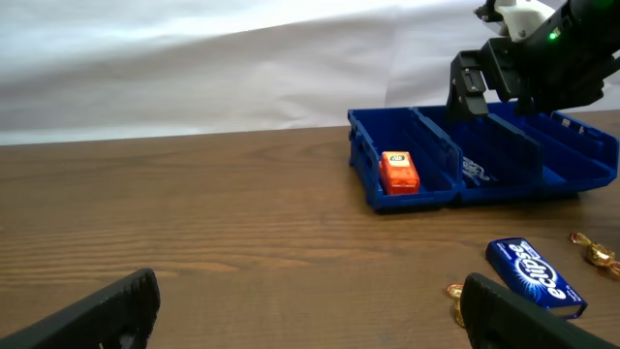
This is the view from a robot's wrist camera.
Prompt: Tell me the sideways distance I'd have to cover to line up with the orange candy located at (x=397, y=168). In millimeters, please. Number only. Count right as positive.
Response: 99

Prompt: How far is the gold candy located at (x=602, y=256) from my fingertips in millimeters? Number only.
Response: 364

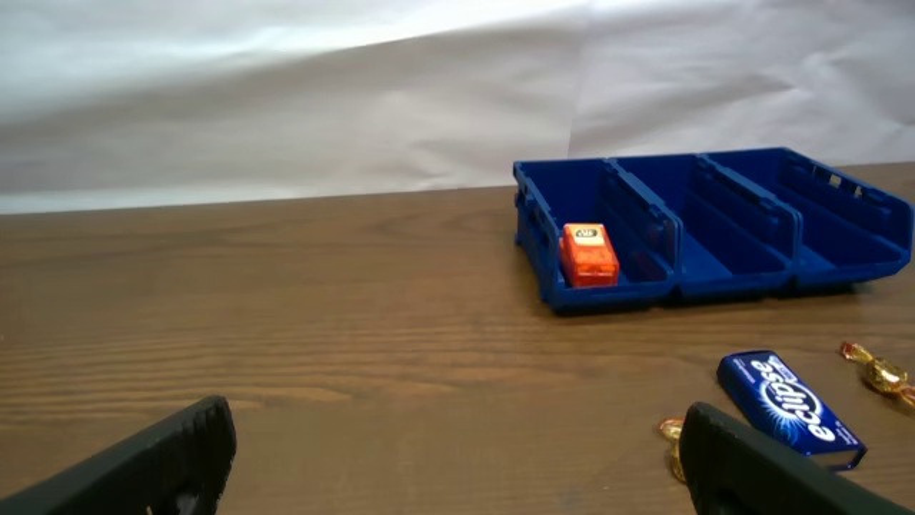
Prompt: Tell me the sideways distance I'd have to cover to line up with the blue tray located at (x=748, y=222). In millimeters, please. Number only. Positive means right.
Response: 247

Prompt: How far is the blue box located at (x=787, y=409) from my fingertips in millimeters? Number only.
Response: 274

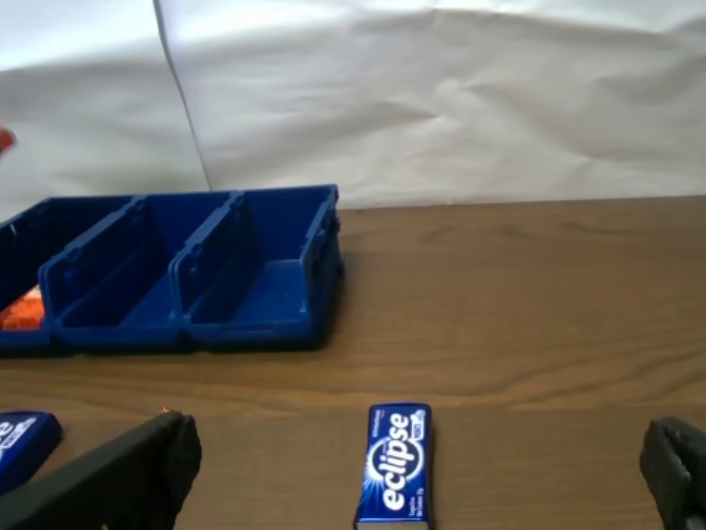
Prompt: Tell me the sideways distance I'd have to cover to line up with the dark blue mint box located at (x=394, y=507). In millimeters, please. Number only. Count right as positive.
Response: -16

